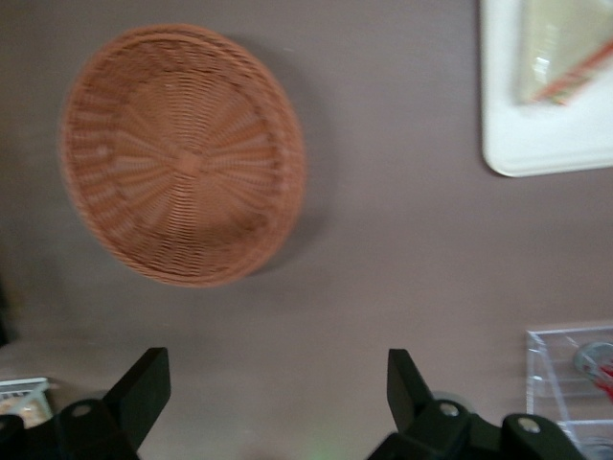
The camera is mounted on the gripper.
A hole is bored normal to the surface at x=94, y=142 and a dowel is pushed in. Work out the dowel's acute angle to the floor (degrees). 39 degrees
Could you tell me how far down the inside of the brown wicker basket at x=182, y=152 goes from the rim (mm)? 45 mm
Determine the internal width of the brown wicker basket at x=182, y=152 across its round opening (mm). 274 mm
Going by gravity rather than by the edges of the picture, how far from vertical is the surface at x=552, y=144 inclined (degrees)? 89 degrees
